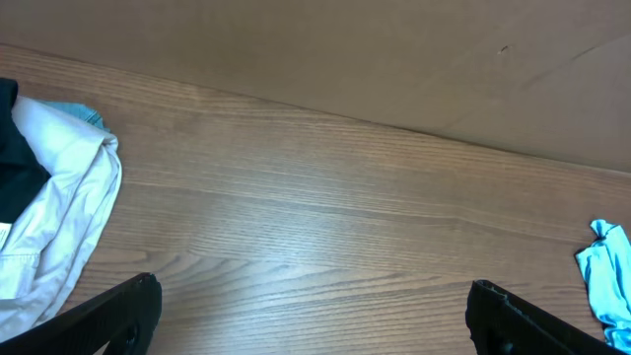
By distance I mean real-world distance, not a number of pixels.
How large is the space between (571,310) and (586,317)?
3.6 cm

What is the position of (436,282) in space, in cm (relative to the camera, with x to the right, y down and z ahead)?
(19.7, 17.2, 52.5)

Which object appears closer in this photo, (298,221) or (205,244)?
(205,244)

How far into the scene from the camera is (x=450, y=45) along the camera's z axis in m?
0.36

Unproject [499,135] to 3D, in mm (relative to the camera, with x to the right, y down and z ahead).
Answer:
(343, -80, 597)

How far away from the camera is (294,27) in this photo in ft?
1.15

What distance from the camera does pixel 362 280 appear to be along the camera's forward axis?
1.598ft

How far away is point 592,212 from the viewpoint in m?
0.69

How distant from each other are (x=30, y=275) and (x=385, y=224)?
1.477 ft

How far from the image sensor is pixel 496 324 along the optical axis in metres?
0.08

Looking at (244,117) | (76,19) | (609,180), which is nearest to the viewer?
(76,19)

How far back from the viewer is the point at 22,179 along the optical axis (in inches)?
12.15

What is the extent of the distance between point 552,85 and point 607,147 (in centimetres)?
31.9

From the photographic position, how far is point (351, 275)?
19.06 inches

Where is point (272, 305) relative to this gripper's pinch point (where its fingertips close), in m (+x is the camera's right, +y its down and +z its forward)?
(-0.060, 0.141, 0.343)

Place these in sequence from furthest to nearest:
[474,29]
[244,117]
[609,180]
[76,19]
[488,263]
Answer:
[609,180]
[488,263]
[244,117]
[76,19]
[474,29]

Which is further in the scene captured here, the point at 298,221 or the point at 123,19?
the point at 298,221

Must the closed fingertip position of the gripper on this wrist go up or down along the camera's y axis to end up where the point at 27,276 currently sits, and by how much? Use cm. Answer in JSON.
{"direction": "down", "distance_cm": 6.2}

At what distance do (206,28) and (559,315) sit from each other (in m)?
0.74

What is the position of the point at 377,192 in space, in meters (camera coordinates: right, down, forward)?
(0.101, 0.024, 0.538)

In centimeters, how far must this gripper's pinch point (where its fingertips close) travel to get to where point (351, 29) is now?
32.2

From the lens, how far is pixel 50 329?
61 mm

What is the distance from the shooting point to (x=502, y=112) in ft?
1.68

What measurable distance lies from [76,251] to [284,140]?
0.31m

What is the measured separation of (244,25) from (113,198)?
26.8cm

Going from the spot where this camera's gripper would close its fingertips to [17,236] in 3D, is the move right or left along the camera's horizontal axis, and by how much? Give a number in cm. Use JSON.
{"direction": "left", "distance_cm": 28.8}

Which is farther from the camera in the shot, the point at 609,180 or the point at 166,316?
the point at 609,180
